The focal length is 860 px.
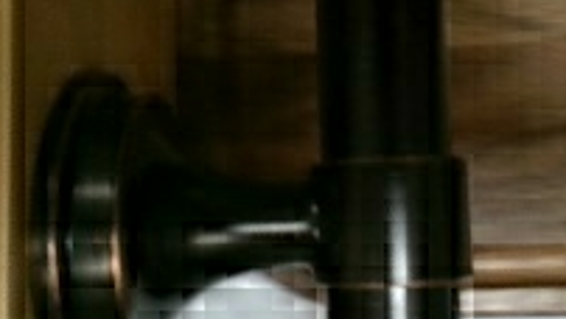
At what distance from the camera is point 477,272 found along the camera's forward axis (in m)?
0.204

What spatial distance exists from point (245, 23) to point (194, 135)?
0.030 m

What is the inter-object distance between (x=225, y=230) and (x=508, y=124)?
9.9 cm

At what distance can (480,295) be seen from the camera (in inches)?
8.09

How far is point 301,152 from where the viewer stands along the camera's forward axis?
209 mm

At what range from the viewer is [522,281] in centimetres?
20.4

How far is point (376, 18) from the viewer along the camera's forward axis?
119mm

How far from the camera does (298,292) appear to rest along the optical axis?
0.726 feet

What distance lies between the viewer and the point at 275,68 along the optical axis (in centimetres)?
21.1

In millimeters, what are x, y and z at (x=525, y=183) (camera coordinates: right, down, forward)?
(58, 6, 203)

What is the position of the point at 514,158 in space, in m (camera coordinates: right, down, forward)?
(0.055, 0.000, 0.204)

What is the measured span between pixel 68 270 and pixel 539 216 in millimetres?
117

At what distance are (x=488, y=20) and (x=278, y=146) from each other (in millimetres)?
60

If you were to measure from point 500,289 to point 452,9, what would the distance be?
0.225ft

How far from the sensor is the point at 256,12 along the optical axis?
0.212 meters

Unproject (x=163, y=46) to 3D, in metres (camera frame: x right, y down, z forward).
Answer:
(-0.027, -0.026, 0.200)

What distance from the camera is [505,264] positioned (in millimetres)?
204
